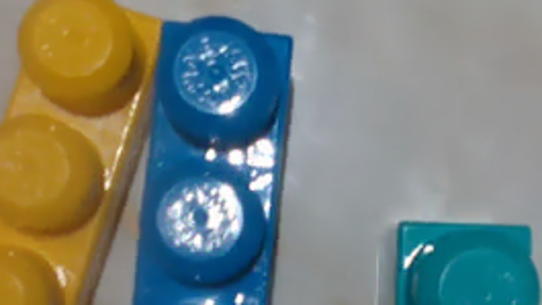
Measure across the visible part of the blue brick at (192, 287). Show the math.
Physical span ~ 3.0 cm
Edge pixels: (136, 282), (269, 296)
Span in the image = sqrt((269 - 136)**2 + (296 - 282)**2) = 134 px
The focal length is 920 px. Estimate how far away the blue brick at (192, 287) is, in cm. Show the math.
Distance from the camera = focal length * physical span / span in the image = 920 * 3.0 / 134 = 20.6 cm
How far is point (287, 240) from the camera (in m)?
0.252
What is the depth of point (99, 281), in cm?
24.8
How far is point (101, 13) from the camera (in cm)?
21.3
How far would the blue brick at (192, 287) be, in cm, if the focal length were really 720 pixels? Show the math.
Distance from the camera = focal length * physical span / span in the image = 720 * 3.0 / 134 = 16.1 cm
